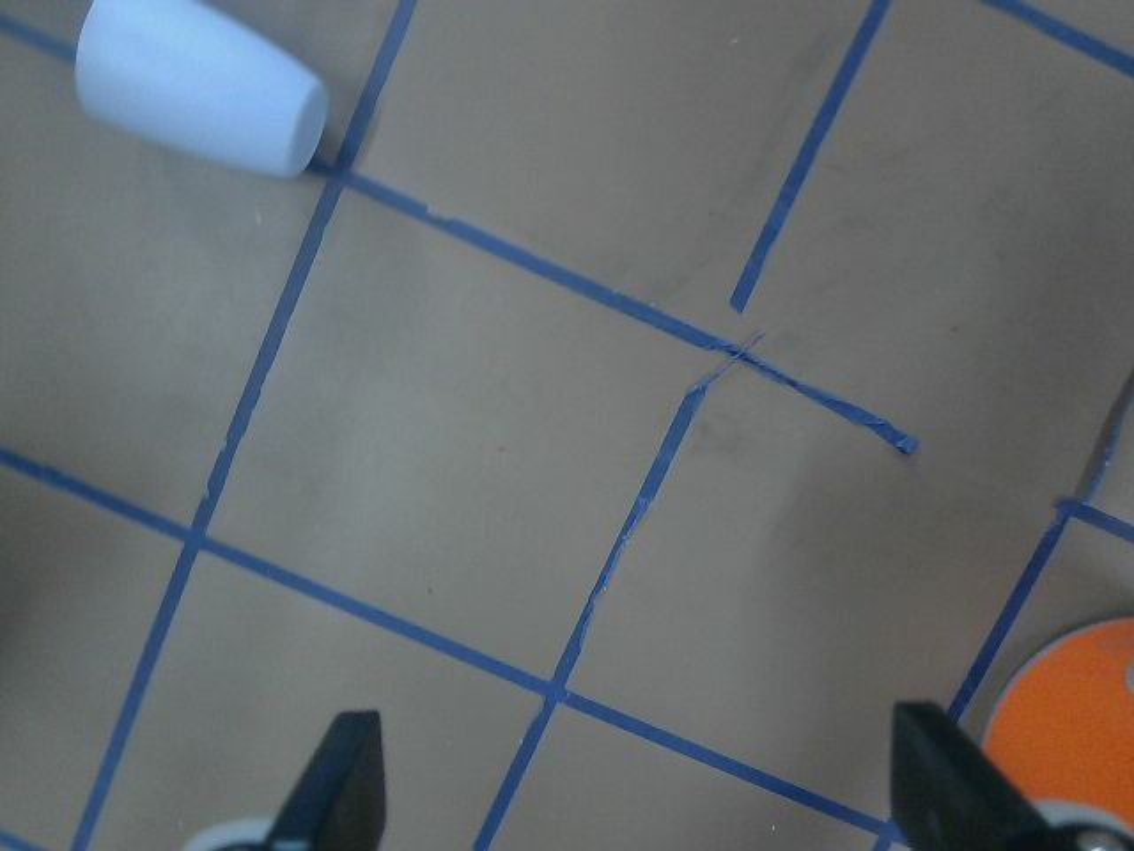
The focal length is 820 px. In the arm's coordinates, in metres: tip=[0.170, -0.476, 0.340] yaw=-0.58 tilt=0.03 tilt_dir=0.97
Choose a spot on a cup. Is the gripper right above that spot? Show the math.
Cup: at (170, 71)
Where the gripper would land: (595, 480)
Error right in the image ≈ -0.205 m
Error up in the image ≈ 0.220 m
Image right, in the arm's axes = (cos(yaw), sin(yaw)) = (cos(-0.58), sin(-0.58)) = (0.836, -0.548)
Image up, in the arm's axes = (-sin(yaw), cos(yaw)) = (0.548, 0.836)
Move = error right × image right + error up × image up = -0.205 × (0.836, -0.548) + 0.220 × (0.548, 0.836) = (-0.051, 0.296) m
New position = tip + move = (0.170, -0.476) + (-0.051, 0.296) = (0.119, -0.180) m
Distance to move = √((-0.051)² + 0.296²) = 0.300 m
Lined up (within 0.02 m)? 0.300 ≥ 0.02, so no
